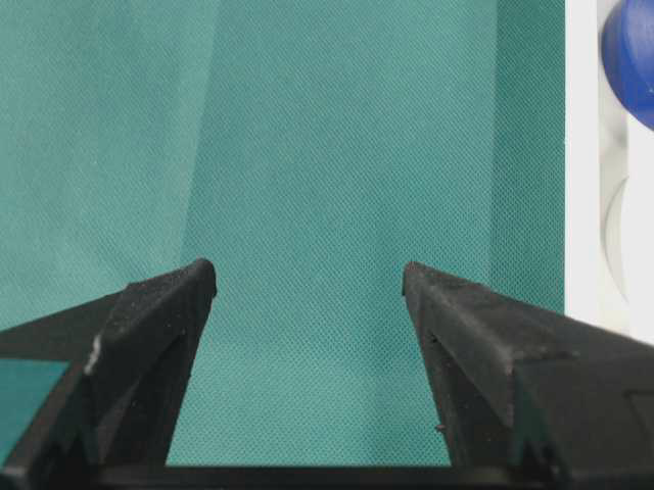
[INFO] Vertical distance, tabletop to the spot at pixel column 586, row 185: 0.041 m.
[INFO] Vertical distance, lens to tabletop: 0.242 m.
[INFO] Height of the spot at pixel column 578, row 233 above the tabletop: 0.040 m.
